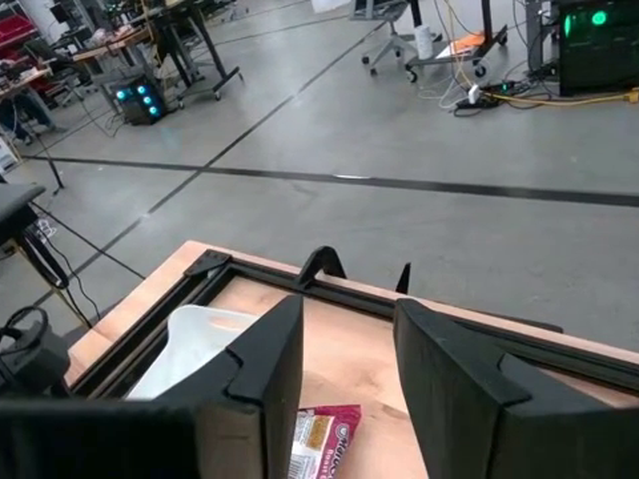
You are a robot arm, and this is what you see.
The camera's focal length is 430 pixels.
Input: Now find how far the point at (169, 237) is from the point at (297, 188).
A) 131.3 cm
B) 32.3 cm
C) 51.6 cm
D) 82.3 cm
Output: D)
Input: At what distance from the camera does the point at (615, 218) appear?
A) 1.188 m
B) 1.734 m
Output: B)
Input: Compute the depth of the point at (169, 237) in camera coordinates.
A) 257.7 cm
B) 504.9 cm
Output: A)
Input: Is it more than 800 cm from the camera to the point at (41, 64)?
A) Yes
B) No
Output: B)
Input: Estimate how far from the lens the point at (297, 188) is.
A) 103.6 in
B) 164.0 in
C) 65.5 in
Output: A)
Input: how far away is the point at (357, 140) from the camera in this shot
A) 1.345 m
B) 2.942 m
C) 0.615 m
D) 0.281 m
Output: B)
